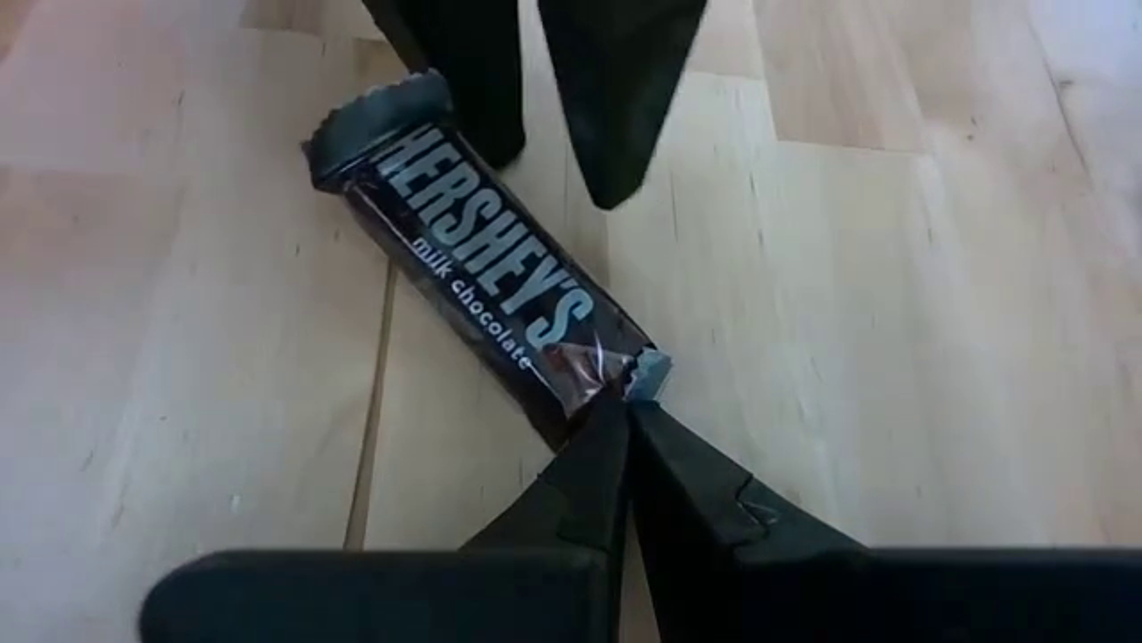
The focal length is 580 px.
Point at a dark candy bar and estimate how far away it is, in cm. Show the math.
Location: (541, 322)
Opposite edges: (354, 102), (591, 395)
Apparent size = sqrt((591 - 354)^2 + (395 - 102)^2) = 377 px
Physical size: about 6.7 cm
Distance from the camera = focal length * physical size / apparent size = 580 * 6.7 / 377 = 10.3 cm
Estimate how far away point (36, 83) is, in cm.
11.0
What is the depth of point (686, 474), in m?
0.076
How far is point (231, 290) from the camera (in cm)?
10.1
